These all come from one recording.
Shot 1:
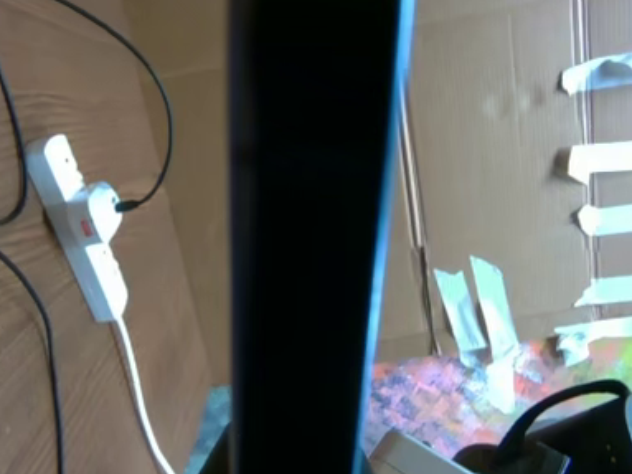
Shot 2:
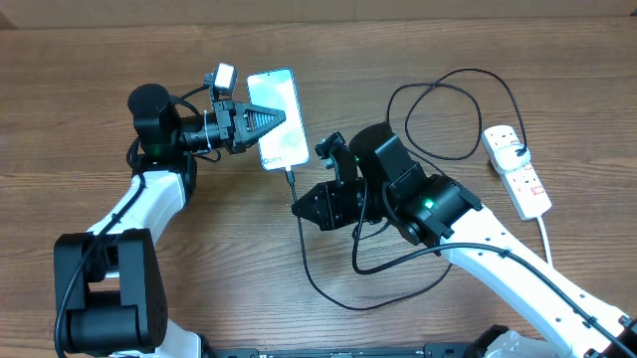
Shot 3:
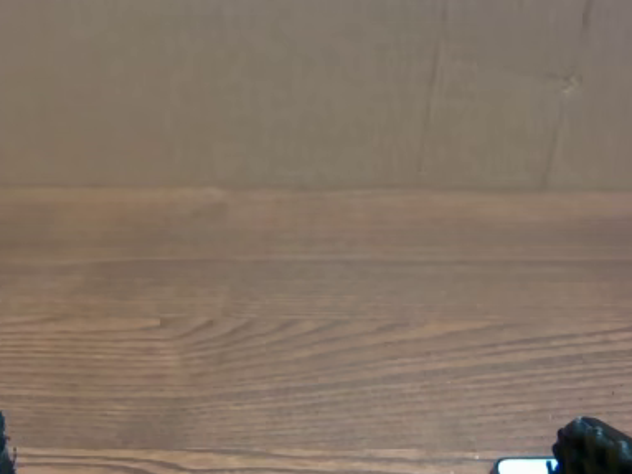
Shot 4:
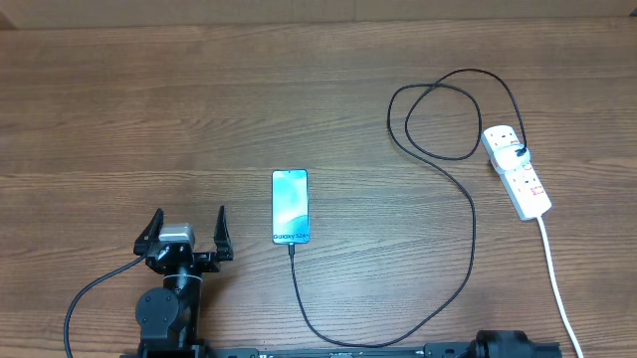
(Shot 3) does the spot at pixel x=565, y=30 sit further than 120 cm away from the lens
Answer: No.
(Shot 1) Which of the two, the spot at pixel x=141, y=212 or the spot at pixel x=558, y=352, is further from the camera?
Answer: spot at pixel x=558, y=352
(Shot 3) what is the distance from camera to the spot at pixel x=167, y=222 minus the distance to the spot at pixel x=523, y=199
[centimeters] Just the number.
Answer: -8.7
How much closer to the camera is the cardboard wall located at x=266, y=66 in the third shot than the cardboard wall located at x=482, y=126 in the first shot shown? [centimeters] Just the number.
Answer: 40.3
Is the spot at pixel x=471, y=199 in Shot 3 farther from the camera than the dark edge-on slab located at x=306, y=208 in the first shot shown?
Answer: Yes.
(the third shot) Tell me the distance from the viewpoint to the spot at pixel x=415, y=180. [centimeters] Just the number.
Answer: 63.6
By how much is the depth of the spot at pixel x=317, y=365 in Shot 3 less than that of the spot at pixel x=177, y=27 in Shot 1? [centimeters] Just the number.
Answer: 55.6
